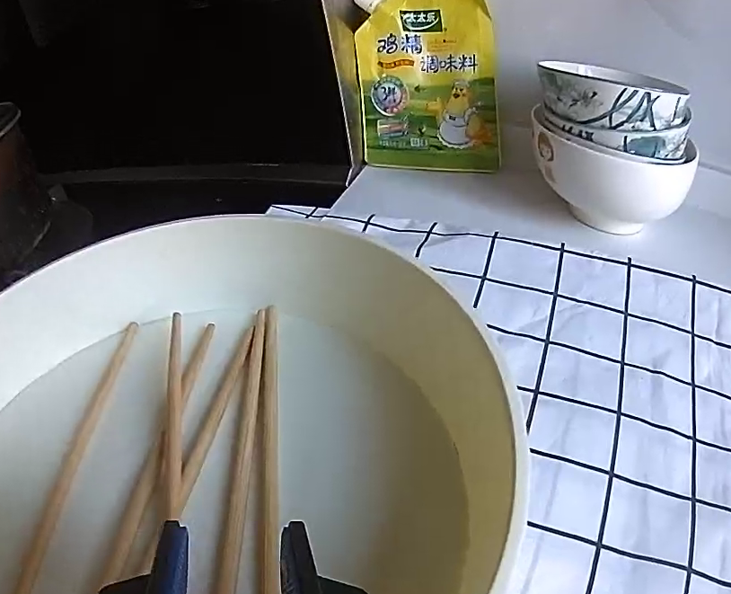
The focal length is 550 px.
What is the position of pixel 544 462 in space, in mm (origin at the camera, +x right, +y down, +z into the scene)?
(89, 73, 247)

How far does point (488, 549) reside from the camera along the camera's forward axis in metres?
0.154

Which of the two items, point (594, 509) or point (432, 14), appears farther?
point (432, 14)

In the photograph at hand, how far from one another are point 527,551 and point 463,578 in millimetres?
48

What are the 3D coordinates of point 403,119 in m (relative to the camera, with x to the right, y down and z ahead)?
(0.041, -0.163, 0.489)

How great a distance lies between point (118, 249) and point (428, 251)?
0.650 feet

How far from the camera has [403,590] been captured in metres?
0.178

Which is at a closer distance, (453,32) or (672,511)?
(672,511)

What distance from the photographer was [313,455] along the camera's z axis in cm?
22.8

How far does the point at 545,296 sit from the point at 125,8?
0.445m

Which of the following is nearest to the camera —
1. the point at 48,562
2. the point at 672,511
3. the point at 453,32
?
the point at 48,562

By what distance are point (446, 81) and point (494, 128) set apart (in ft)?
0.189

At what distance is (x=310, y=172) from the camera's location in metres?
0.507

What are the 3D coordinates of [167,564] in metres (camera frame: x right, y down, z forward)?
(-0.036, 0.049, 0.088)

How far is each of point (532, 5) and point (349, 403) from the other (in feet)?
1.265

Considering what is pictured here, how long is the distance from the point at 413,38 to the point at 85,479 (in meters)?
0.440

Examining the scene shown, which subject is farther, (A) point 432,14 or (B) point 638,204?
(A) point 432,14

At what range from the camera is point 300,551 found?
0.324ft

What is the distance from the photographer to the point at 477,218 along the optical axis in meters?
0.432

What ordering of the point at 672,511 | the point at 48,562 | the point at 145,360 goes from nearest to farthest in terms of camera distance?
the point at 48,562 → the point at 672,511 → the point at 145,360

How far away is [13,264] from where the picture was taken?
12.69 inches

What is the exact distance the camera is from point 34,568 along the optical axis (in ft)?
0.593

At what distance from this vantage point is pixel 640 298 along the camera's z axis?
32.5 cm
